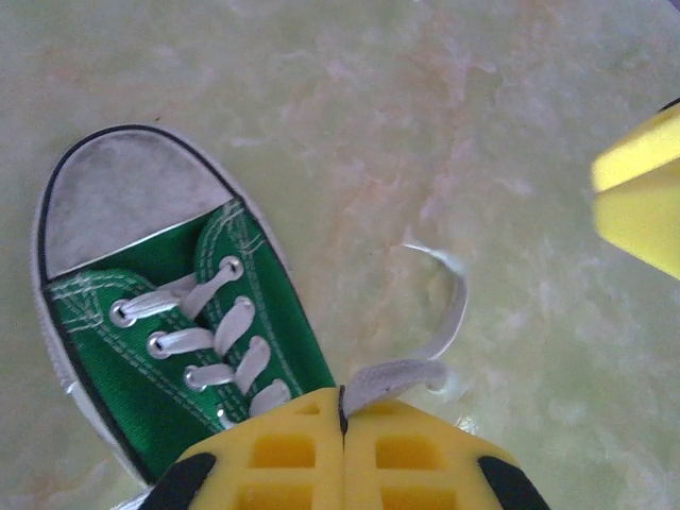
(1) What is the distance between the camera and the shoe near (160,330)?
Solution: Estimated at 0.145 m.
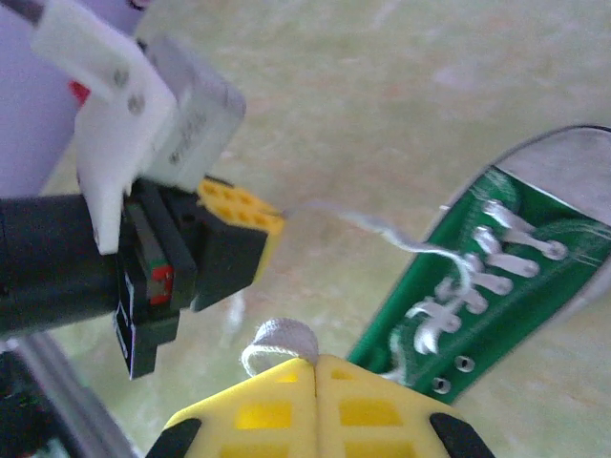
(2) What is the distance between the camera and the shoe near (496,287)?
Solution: Estimated at 0.188 m.
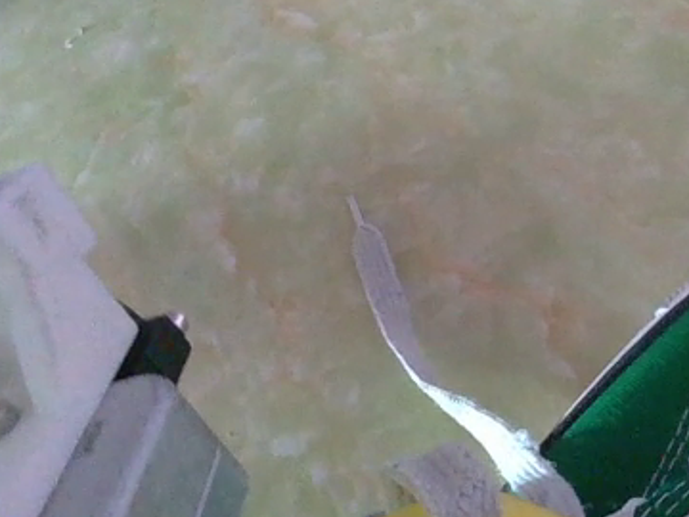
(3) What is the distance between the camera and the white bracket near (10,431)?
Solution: Estimated at 0.102 m.
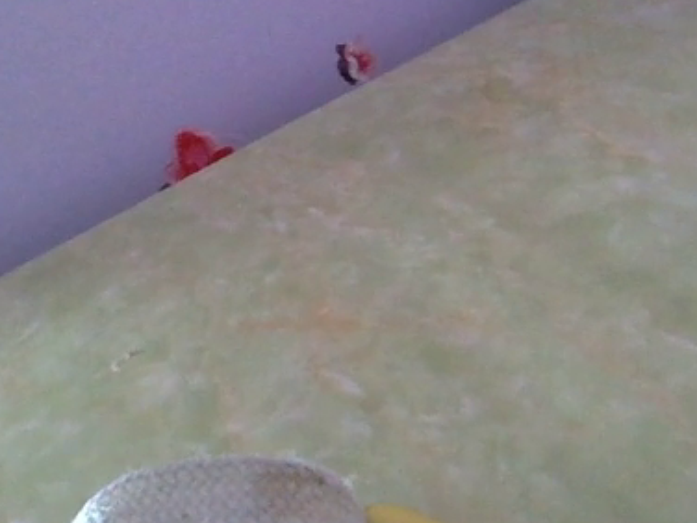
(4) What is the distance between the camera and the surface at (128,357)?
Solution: Estimated at 0.422 m.
